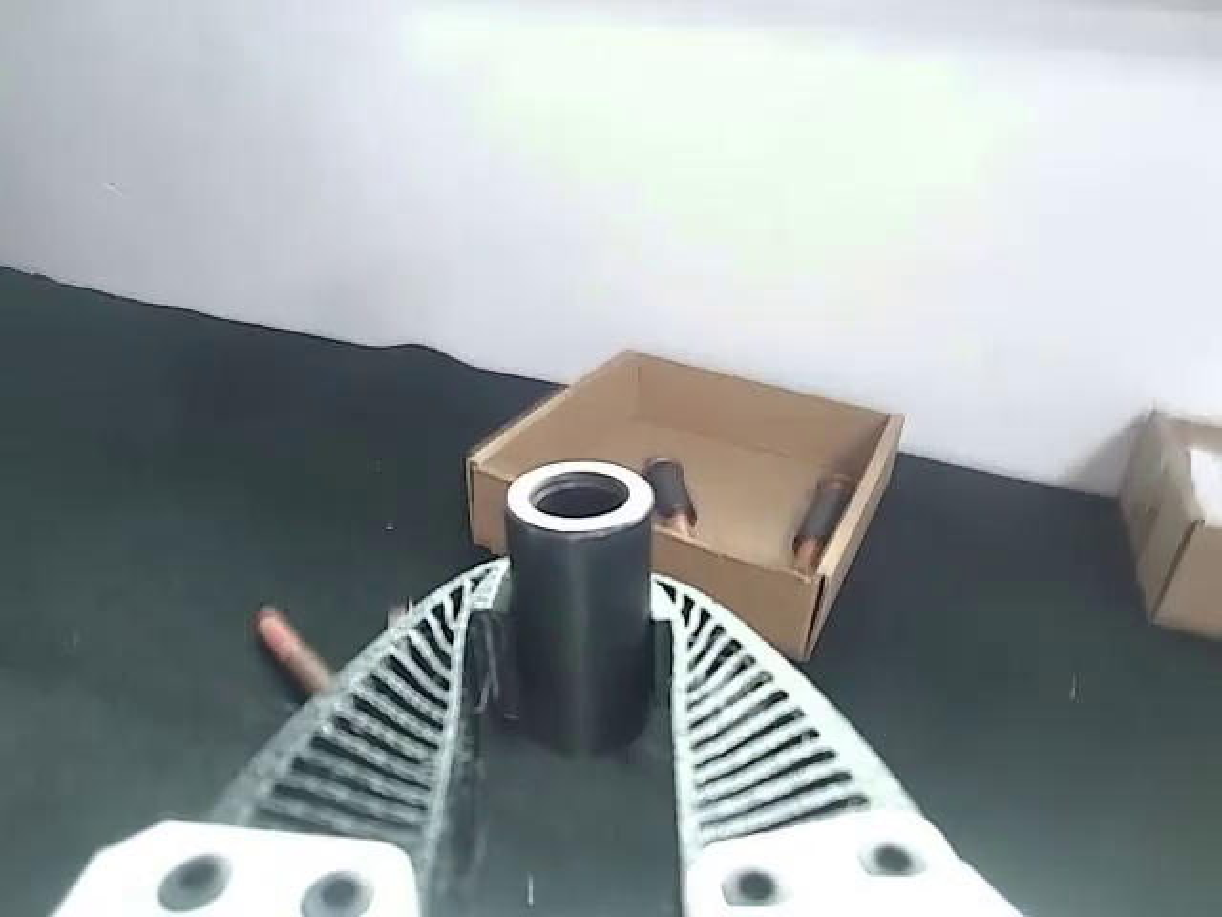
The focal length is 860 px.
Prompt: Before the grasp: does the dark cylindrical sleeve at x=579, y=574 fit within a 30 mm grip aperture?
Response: yes

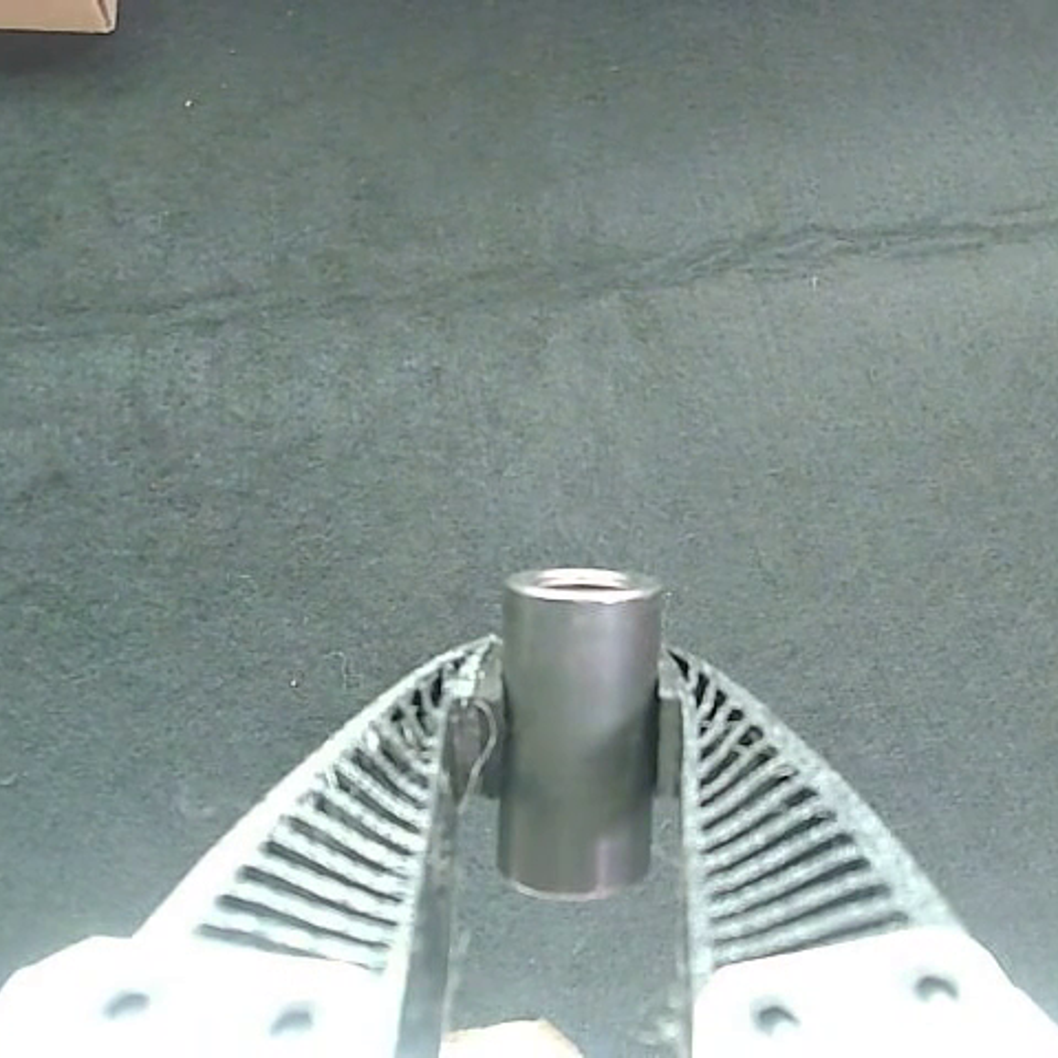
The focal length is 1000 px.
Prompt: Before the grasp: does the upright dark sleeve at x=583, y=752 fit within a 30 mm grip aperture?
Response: yes

